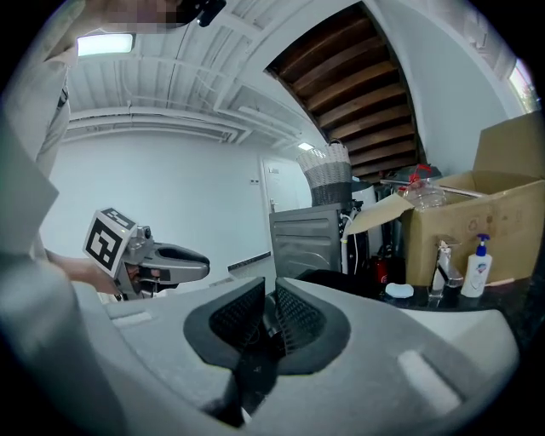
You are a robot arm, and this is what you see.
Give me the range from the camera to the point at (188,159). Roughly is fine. 170 cm
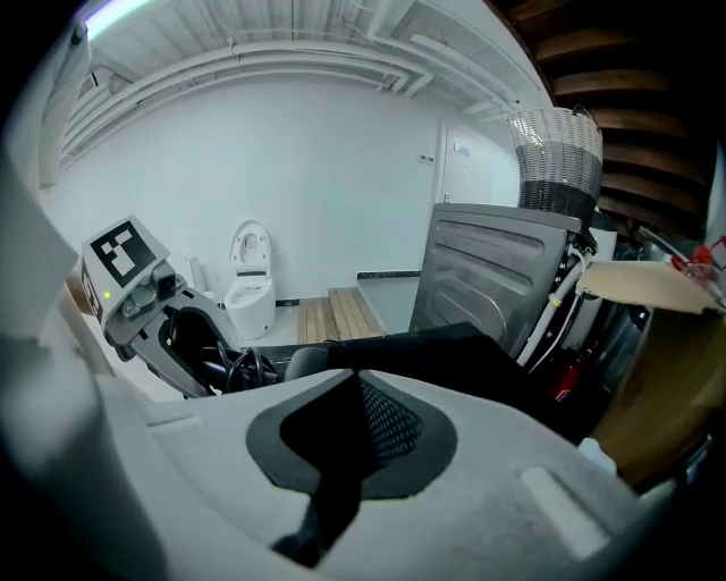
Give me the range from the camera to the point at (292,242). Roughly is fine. 173 cm
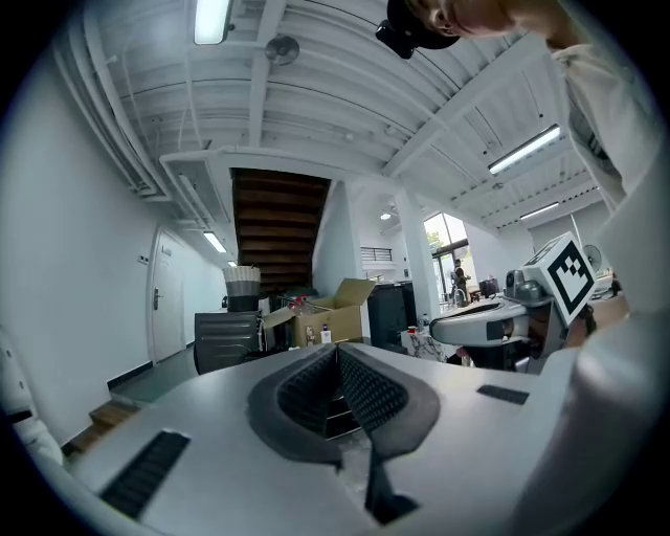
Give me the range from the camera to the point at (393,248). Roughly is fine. 457 cm
